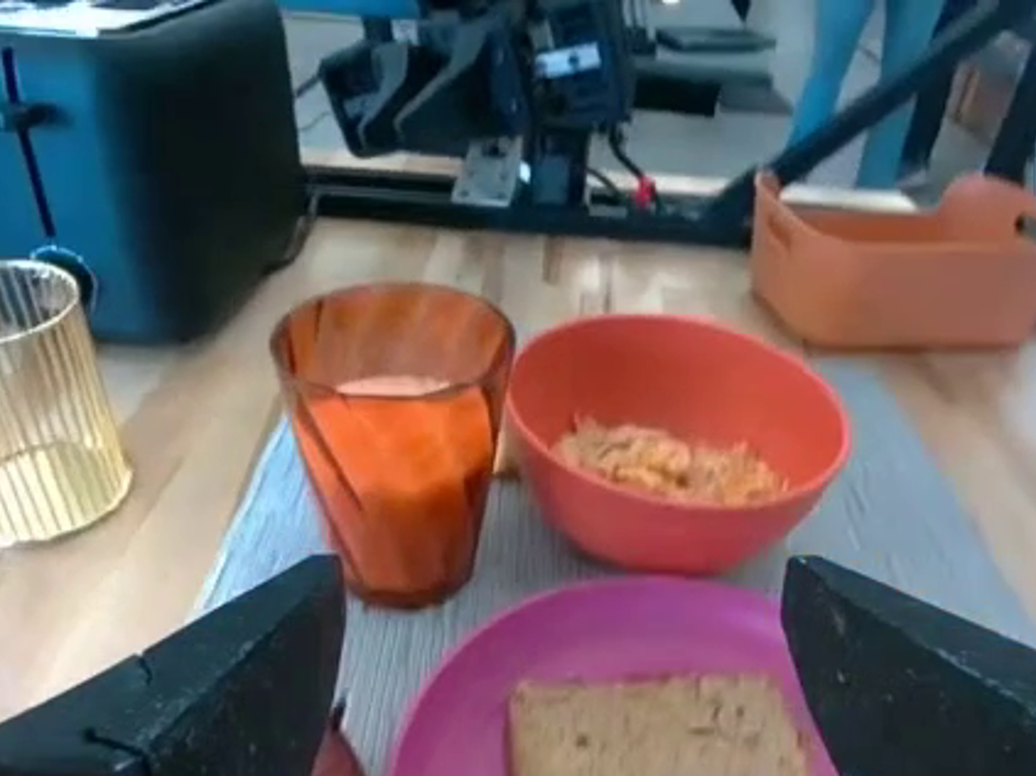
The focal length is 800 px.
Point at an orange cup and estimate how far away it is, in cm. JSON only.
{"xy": [394, 352], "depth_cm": 34.0}
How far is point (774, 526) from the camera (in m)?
0.31
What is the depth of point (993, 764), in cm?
6.8
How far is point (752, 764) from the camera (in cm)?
27.3
